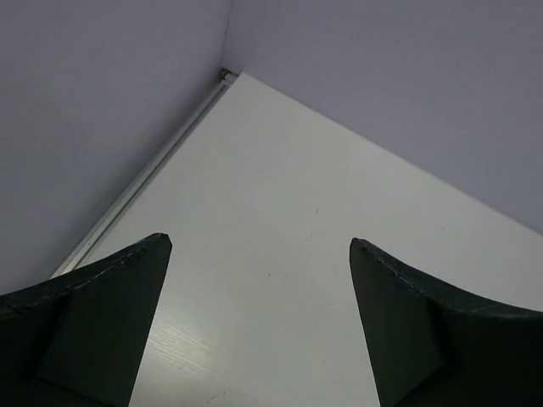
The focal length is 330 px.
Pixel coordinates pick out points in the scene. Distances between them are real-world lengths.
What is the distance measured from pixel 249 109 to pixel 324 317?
46.4 cm

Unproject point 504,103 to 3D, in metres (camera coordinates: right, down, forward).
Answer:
(0.441, -0.194, 0.624)

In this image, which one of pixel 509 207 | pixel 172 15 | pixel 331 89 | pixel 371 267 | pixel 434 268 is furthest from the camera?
pixel 509 207

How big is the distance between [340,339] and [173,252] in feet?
1.023

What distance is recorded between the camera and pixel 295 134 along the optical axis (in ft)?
2.449

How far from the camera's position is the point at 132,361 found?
0.373 feet

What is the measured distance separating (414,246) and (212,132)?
479 mm

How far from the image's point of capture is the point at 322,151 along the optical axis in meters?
0.745

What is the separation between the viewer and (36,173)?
39.1cm

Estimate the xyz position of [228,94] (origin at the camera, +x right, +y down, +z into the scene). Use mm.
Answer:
(-97, -252, 750)

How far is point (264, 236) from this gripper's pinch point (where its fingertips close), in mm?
457

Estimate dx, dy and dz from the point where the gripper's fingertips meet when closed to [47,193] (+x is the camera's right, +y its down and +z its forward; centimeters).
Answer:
(-28.4, -3.3, 27.9)

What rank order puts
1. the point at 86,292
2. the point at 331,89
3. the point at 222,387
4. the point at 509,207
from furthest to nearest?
the point at 509,207 → the point at 331,89 → the point at 222,387 → the point at 86,292

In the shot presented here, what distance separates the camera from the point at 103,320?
9.4 centimetres

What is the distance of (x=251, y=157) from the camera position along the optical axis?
0.683 m

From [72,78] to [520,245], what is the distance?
3.064 feet

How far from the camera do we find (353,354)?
545 millimetres

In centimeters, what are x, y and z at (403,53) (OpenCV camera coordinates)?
(25.0, -29.0, 62.8)

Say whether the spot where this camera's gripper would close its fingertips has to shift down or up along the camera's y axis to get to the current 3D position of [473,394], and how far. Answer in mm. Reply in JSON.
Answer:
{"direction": "down", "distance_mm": 20}

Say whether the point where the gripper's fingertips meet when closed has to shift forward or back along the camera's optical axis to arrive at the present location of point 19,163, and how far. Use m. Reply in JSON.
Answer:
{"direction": "forward", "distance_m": 0.210}

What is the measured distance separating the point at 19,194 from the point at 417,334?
17.59 inches

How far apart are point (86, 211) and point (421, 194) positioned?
0.685m

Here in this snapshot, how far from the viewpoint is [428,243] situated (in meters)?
0.700

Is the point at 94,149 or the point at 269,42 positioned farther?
the point at 269,42

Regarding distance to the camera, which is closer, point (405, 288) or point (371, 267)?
point (405, 288)

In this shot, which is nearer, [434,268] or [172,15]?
[172,15]

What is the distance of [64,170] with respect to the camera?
438 millimetres
